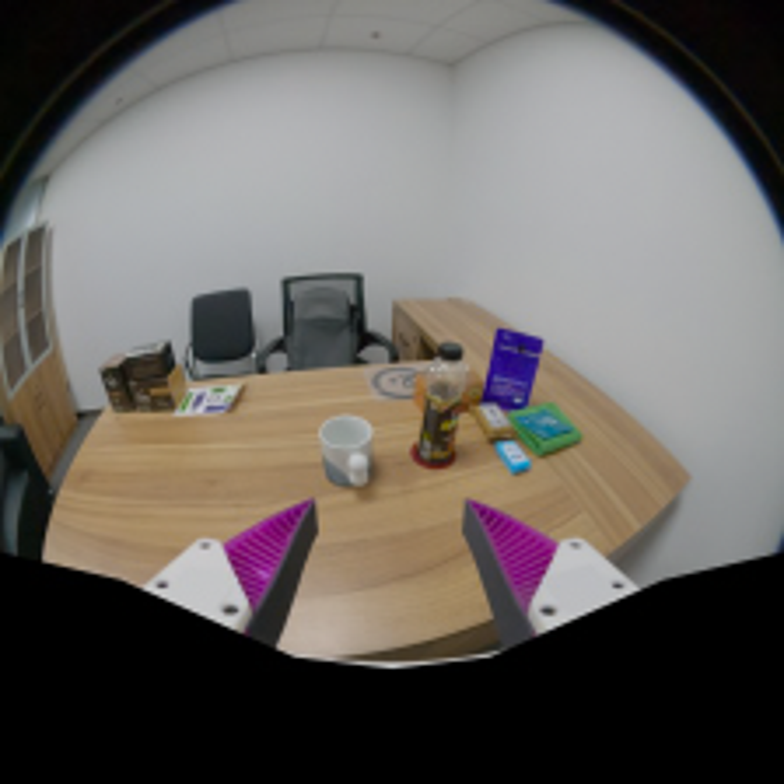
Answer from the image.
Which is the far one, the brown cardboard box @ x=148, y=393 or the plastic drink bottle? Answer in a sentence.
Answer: The brown cardboard box is farther.
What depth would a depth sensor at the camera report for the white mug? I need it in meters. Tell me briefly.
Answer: Roughly 0.557m from the viewpoint.
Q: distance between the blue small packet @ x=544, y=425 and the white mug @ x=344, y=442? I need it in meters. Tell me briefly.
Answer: Looks like 0.445m.
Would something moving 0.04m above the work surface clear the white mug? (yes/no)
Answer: No.
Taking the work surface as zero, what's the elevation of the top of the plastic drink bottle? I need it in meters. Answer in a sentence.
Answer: It reaches 0.222m.
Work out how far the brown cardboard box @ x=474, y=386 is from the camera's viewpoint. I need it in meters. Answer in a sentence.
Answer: The camera is 0.718m from the brown cardboard box @ x=474, y=386.
